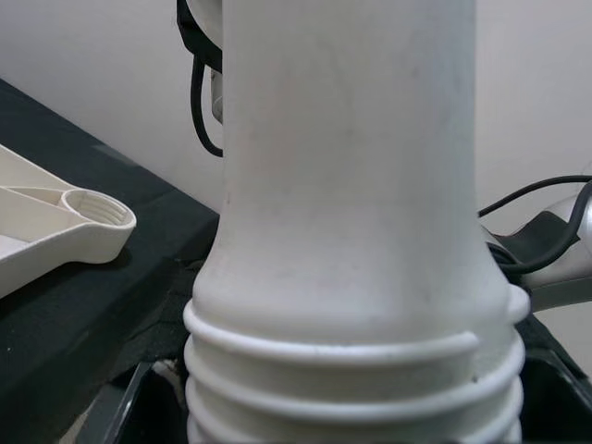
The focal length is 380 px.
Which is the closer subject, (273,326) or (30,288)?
(273,326)

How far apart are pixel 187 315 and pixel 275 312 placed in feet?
0.054

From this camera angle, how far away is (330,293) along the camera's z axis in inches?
2.23

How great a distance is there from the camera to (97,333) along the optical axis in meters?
0.255

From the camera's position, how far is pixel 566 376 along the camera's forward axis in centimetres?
6.2

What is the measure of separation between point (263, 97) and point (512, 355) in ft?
0.186

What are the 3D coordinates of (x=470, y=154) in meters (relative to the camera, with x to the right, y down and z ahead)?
(0.027, -0.011, 0.060)

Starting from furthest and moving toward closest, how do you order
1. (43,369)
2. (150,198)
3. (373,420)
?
(150,198)
(43,369)
(373,420)

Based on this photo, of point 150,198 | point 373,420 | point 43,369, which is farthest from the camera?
point 150,198

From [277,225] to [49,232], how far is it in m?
0.289

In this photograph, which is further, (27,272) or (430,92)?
(27,272)

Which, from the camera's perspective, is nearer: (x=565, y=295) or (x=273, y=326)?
(x=273, y=326)

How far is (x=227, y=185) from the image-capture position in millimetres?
62

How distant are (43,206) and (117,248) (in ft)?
0.227

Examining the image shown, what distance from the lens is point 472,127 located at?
6.1 cm

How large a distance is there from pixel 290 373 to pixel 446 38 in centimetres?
5.3

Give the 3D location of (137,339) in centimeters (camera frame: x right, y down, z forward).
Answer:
(-2.8, 2.0, 6.6)

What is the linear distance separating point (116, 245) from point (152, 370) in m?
0.296

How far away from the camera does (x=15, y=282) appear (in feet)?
0.796

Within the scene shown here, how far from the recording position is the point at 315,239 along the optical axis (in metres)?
0.057

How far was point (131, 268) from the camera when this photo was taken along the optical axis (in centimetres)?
34.8

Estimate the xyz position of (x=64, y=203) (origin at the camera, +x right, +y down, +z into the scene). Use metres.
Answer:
(-0.183, -0.017, 0.294)

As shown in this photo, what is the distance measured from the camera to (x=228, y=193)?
0.061 meters
